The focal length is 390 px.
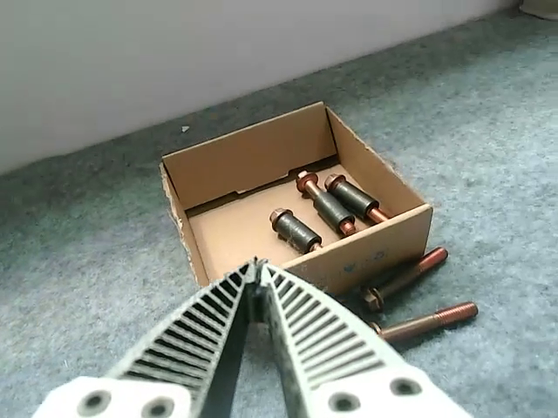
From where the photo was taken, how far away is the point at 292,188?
1.156 ft

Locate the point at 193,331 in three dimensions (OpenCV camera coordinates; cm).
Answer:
(-2.1, 3.0, 9.7)

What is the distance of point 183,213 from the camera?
32.0 cm

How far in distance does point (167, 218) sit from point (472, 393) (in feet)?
0.863

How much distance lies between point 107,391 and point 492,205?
308 mm

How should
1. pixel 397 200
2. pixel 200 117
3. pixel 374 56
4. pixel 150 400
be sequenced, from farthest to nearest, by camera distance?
pixel 374 56 → pixel 200 117 → pixel 397 200 → pixel 150 400

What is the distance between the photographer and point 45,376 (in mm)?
260

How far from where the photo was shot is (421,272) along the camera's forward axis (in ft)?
0.879

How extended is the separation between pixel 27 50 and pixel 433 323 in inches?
16.83

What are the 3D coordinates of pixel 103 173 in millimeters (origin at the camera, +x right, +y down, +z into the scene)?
(-184, -37, 415)

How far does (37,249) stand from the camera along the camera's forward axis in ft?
1.142

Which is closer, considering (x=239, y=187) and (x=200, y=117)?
(x=239, y=187)

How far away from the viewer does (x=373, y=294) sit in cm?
25.3

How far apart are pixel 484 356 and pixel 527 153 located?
0.659 feet

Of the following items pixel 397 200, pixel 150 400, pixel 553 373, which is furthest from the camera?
pixel 397 200

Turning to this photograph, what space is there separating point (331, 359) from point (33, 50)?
428 mm

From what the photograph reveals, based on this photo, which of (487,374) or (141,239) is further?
(141,239)

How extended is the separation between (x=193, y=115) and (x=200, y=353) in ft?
1.378

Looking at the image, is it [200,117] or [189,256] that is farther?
[200,117]

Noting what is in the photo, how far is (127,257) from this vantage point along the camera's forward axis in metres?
0.325

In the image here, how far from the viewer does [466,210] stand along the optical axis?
0.307m

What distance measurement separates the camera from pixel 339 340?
94 millimetres

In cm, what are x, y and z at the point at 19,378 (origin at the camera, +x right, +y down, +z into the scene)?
(-17.3, 11.3, 26.1)
